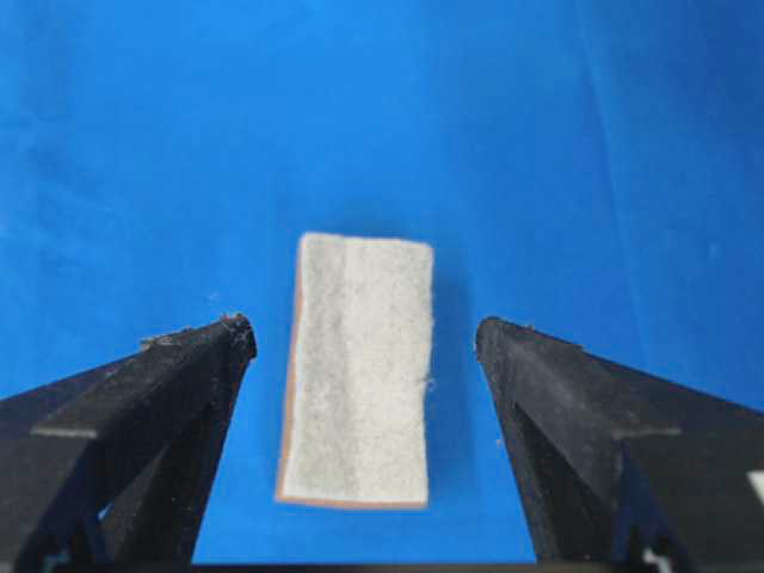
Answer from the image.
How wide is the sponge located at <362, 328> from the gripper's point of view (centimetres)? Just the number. 5.5
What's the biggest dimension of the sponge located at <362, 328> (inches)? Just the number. 4.3
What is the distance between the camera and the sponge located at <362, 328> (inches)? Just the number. 12.4
